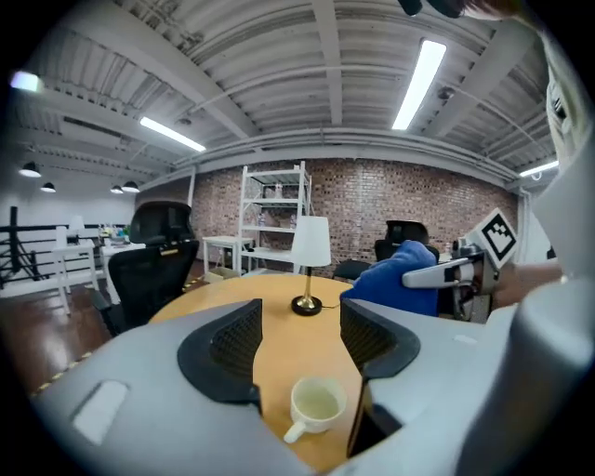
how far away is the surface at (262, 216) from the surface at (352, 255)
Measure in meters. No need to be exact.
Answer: 1.64 m.
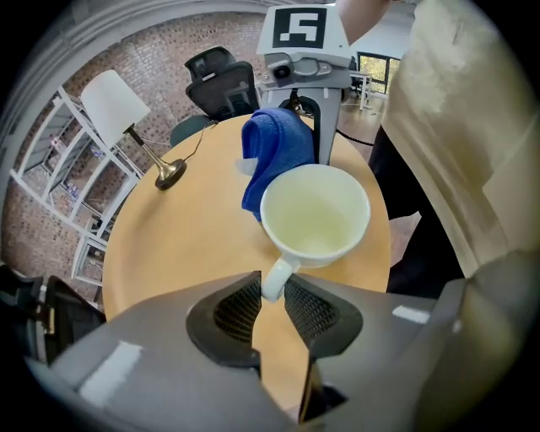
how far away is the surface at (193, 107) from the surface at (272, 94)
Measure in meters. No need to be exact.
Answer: 2.40 m.
